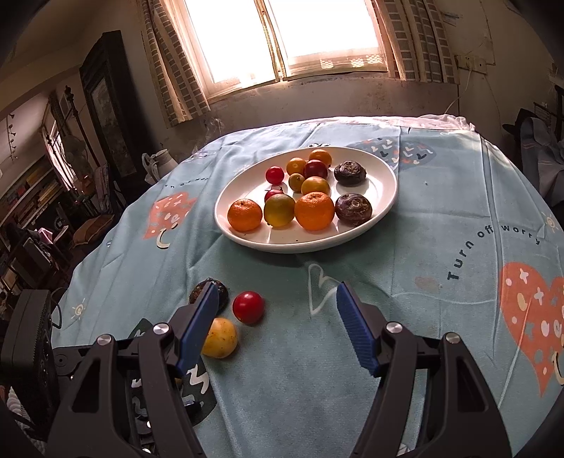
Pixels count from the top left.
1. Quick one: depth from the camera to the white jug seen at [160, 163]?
About 38.6 inches.
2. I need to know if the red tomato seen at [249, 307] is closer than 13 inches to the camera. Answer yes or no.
Yes.
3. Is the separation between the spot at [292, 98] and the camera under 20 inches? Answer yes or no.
No.
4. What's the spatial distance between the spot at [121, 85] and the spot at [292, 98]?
About 49.8 inches.
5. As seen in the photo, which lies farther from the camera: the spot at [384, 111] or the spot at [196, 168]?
The spot at [384, 111].
